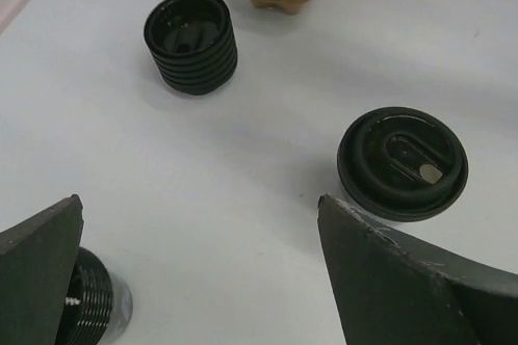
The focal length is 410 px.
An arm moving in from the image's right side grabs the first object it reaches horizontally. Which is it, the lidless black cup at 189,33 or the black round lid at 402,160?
The black round lid.

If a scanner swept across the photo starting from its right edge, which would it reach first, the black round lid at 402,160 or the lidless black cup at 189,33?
The black round lid.

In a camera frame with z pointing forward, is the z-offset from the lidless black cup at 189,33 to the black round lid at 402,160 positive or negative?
Negative.

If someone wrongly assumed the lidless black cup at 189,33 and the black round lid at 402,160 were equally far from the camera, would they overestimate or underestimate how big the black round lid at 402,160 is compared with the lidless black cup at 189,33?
Overestimate.

